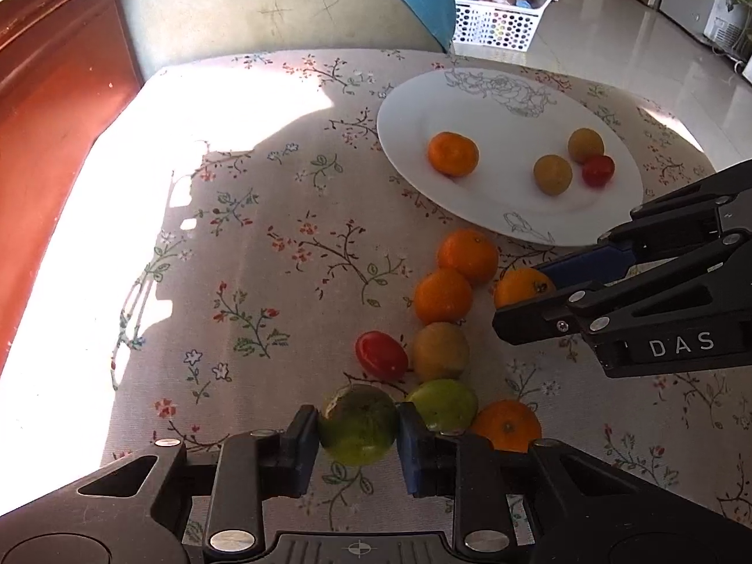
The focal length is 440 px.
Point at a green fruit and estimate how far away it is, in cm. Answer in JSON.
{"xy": [358, 426], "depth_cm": 13.3}
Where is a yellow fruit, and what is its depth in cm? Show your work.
Location: (439, 347)
Edges: (411, 353), (469, 348)
Apparent size = sqrt((469 - 411)^2 + (353 - 348)^2) = 58 px
Real size ≈ 2.7 cm
Depth = focal length * real size / apparent size = 440 * 2.7 / 58 = 20.5 cm
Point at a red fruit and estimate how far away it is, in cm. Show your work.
Location: (381, 355)
Edges: (357, 339), (405, 372)
Apparent size = sqrt((405 - 357)^2 + (372 - 339)^2) = 58 px
Real size ≈ 2.7 cm
Depth = focal length * real size / apparent size = 440 * 2.7 / 58 = 20.5 cm
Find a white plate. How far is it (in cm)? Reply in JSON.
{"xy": [516, 119], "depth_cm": 31.3}
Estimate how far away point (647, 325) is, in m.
0.10
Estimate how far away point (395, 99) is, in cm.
30.1
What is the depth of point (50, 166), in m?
0.24
